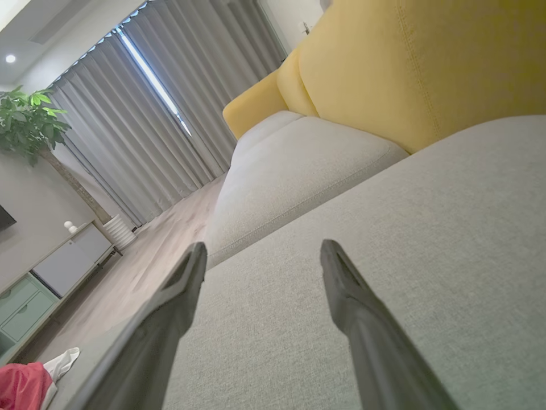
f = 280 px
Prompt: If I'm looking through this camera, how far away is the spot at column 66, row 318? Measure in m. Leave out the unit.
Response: 2.147

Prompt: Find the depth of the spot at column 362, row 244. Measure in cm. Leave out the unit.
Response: 31.0

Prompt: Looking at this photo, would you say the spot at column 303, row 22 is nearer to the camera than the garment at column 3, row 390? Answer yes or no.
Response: No.

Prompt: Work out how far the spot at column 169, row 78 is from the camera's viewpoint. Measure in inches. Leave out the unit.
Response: 135.6

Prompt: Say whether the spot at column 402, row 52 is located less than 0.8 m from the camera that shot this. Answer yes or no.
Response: Yes.

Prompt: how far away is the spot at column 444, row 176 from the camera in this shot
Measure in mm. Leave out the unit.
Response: 349

